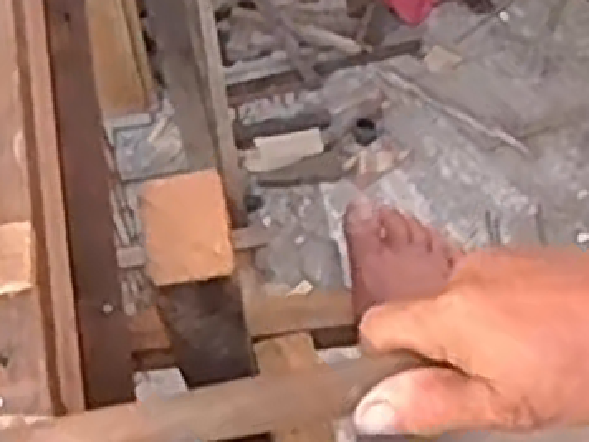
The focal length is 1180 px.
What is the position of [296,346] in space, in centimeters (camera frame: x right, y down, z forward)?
(0.1, 10.6, 101.8)

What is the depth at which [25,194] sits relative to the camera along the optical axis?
0.610 m

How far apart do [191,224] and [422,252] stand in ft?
1.084

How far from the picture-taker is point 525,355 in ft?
1.524

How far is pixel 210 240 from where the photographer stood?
27.79 inches

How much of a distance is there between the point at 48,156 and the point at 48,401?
1.633ft

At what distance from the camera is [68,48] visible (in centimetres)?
111.8

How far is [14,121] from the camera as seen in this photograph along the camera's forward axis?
2.074 ft

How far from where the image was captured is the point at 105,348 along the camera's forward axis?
983 millimetres

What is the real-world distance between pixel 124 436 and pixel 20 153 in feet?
0.733

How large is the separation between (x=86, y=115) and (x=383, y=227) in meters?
0.310

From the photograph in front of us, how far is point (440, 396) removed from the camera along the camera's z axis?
469mm

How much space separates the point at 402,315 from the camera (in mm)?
485

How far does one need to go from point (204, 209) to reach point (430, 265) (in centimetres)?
32.7

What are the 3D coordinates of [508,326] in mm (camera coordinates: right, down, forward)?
(82, 40, 465)

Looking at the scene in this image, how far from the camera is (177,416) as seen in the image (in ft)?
1.507

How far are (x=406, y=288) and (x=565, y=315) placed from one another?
20.37 inches

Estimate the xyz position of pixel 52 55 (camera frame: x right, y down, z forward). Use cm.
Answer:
(-23.1, -15.7, 109.9)
